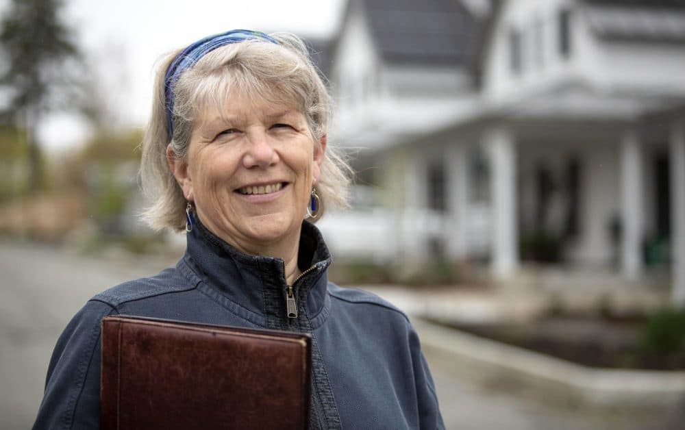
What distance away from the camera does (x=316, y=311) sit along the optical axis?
1.92 m

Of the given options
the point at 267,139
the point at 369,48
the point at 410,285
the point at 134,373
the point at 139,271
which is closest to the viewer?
the point at 134,373

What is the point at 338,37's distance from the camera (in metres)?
29.0

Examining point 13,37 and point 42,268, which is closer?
point 13,37

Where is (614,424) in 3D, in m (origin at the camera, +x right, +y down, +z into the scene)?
(2.37, 1.83, 6.58)

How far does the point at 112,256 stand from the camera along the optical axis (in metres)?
25.0

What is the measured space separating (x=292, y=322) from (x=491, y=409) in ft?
18.6

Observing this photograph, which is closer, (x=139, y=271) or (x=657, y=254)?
(x=657, y=254)

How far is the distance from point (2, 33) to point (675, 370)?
49.8ft

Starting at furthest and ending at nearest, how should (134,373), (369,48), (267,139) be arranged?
(369,48) > (267,139) > (134,373)

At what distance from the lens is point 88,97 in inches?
1240

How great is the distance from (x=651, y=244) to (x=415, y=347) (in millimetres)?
15339

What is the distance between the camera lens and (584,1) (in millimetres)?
16547

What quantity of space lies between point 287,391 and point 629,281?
14327 millimetres

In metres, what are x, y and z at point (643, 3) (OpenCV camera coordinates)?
(6.79, -4.76, 17.00)

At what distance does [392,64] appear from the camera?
24547 mm

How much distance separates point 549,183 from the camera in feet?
62.9

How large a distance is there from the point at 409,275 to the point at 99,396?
14262 millimetres

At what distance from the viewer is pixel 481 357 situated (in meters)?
8.39

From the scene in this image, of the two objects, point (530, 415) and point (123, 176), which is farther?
point (123, 176)

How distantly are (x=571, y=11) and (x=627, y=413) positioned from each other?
1227 cm

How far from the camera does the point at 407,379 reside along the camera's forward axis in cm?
206

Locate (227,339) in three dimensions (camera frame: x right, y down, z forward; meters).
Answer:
(-0.23, 0.25, 1.49)
